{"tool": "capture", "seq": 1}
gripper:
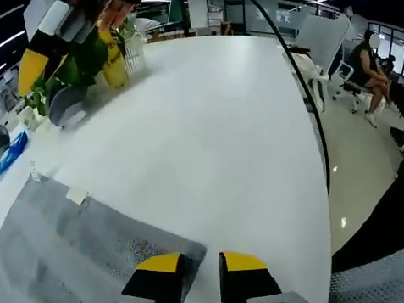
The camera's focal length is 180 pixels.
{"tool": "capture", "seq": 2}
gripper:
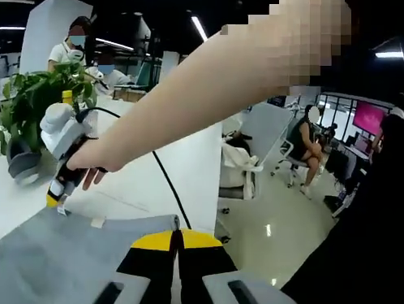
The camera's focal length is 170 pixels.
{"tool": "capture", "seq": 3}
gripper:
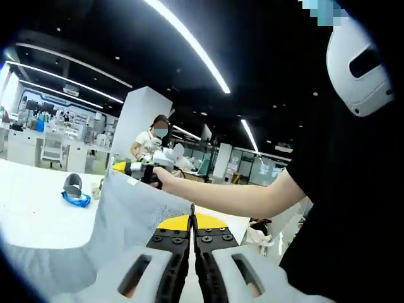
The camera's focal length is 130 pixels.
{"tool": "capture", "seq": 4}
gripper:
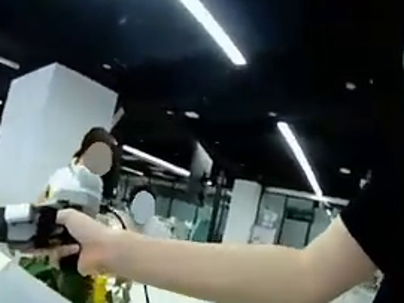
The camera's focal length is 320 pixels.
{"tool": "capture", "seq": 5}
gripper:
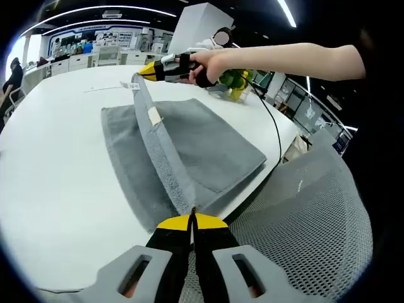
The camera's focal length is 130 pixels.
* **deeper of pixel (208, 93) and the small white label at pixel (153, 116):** pixel (208, 93)
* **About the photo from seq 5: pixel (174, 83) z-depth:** 649 millimeters
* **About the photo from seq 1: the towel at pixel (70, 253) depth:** 120 millimeters
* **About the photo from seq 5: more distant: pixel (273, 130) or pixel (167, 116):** pixel (273, 130)
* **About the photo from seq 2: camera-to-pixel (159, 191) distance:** 401 millimeters
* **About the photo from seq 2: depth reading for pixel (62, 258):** 154 millimeters
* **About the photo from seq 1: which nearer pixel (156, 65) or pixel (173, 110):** pixel (173, 110)
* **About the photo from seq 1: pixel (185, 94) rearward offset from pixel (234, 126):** 92 millimeters
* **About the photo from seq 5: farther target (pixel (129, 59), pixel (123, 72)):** pixel (129, 59)
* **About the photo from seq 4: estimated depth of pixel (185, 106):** 4513 millimeters
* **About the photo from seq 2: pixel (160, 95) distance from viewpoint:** 167 millimeters
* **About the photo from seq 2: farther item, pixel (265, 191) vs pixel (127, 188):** pixel (265, 191)
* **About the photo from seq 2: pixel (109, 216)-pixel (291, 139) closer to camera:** pixel (109, 216)
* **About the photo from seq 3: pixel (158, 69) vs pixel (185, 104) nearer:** pixel (158, 69)
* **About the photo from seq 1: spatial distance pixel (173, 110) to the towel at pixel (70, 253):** 252 millimeters
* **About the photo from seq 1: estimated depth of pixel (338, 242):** 748 millimeters
